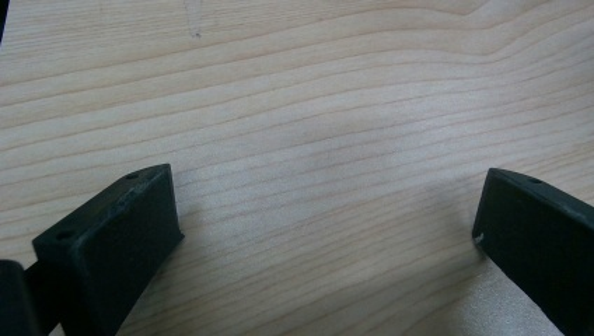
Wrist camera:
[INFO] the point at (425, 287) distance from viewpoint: 9.2 cm
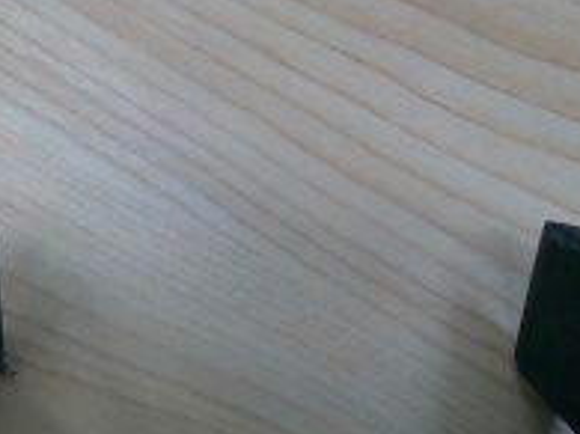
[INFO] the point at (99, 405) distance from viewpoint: 9.5 cm
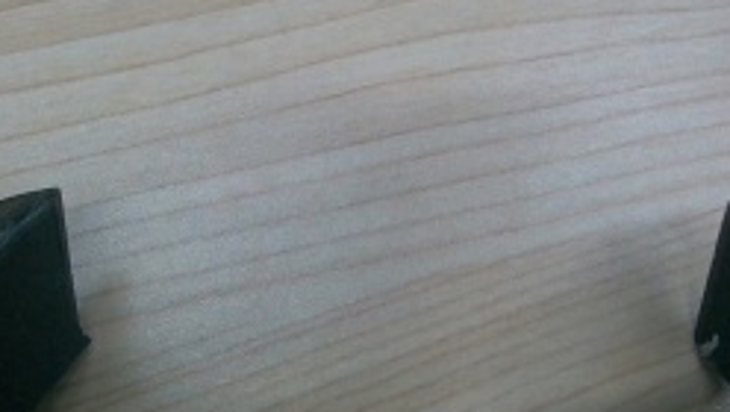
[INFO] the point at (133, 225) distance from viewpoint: 10.3 cm
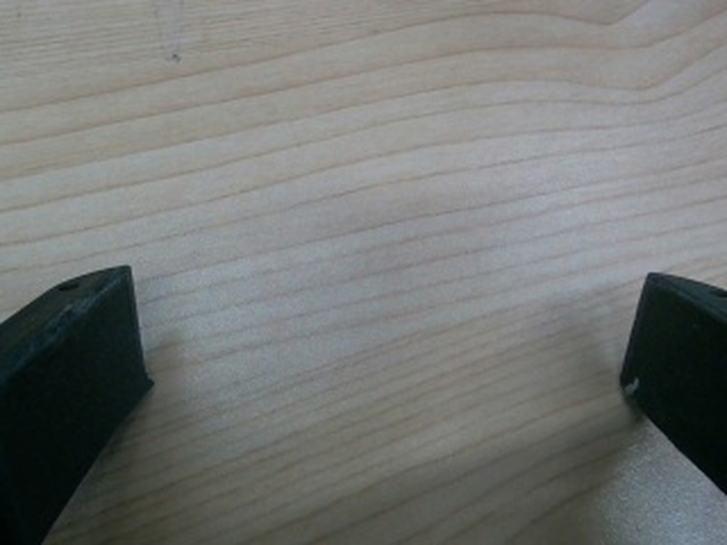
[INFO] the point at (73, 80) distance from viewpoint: 12.4 cm
